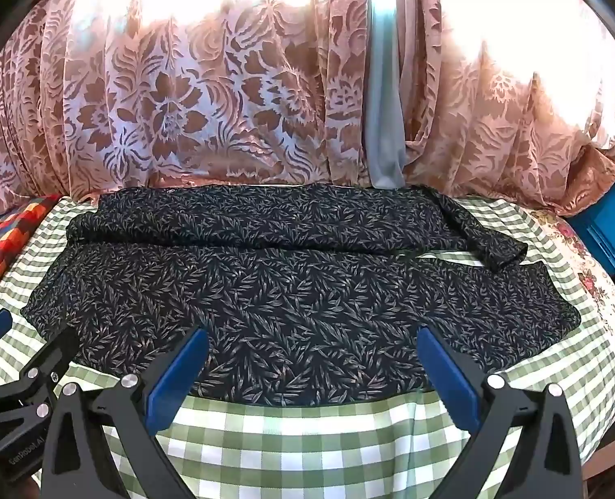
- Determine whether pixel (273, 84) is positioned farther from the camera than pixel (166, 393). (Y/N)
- Y.
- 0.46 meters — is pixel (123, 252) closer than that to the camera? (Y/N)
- Y.
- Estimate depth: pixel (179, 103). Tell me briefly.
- Looks like 0.360 meters.
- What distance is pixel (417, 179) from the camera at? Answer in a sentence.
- Its depth is about 0.446 meters.
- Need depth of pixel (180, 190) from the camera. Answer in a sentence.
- It's roughly 0.414 meters from the lens.
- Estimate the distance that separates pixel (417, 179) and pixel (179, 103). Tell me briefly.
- 0.477 meters or so.
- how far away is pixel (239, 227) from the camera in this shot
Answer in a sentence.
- It's 0.298 meters away.
